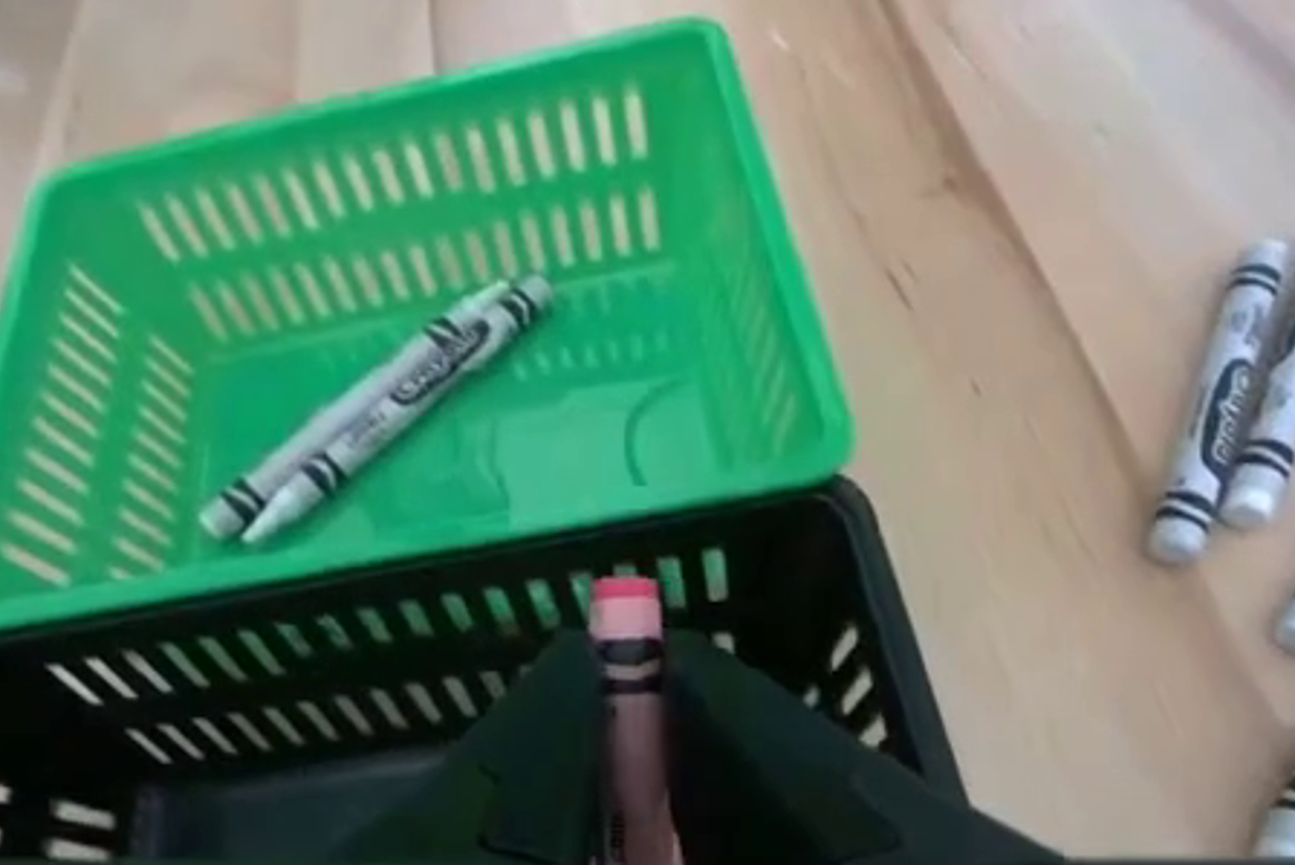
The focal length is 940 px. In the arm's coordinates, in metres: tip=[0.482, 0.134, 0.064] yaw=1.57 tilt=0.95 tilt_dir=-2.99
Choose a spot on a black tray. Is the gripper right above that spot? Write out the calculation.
Black tray: at (354, 698)
Spot straight below the gripper: (690, 817)
Error right in the image ≈ -0.057 m
Error up in the image ≈ 0.017 m
Image right, in the arm's axes = (cos(yaw), sin(yaw)) = (cos(1.57), sin(1.57)) = (0.001, 1.000)
Image up, in the arm's axes = (-sin(yaw), cos(yaw)) = (-1.000, 0.001)
Move = error right × image right + error up × image up = -0.057 × (0.001, 1.000) + 0.017 × (-1.000, 0.001) = (-0.017, -0.057) m
New position = tip + move = (0.482, 0.134) + (-0.017, -0.057) = (0.465, 0.077) m
Length of the move = √((-0.017)² + (-0.057)²) = 0.059 m
Lined up (within 0.02 m)? 0.059 ≥ 0.02, so no
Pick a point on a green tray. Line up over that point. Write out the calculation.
Green tray: at (151, 322)
Spot straight below the gripper: (690, 817)
Error right in the image ≈ -0.117 m
Error up in the image ≈ 0.113 m
Image right, in the arm's axes = (cos(yaw), sin(yaw)) = (cos(1.57), sin(1.57)) = (0.001, 1.000)
Image up, in the arm's axes = (-sin(yaw), cos(yaw)) = (-1.000, 0.001)
Move = error right × image right + error up × image up = -0.117 × (0.001, 1.000) + 0.113 × (-1.000, 0.001) = (-0.113, -0.117) m
New position = tip + move = (0.482, 0.134) + (-0.113, -0.117) = (0.369, 0.017) m
Length of the move = √((-0.113)² + (-0.117)²) = 0.163 m
Lined up before moving (within 0.02 m)? 0.163 ≥ 0.02, so no
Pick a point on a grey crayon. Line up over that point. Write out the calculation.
Grey crayon: at (374, 420)
Spot straight below the gripper: (690, 817)
Error right in the image ≈ -0.064 m
Error up in the image ≈ 0.088 m
Image right, in the arm's axes = (cos(yaw), sin(yaw)) = (cos(1.57), sin(1.57)) = (0.001, 1.000)
Image up, in the arm's axes = (-sin(yaw), cos(yaw)) = (-1.000, 0.001)
Move = error right × image right + error up × image up = -0.064 × (0.001, 1.000) + 0.088 × (-1.000, 0.001) = (-0.088, -0.064) m
New position = tip + move = (0.482, 0.134) + (-0.088, -0.064) = (0.394, 0.070) m
Length of the move = √((-0.088)² + (-0.064)²) = 0.109 m
Lined up before moving (within 0.02 m)? 0.109 ≥ 0.02, so no
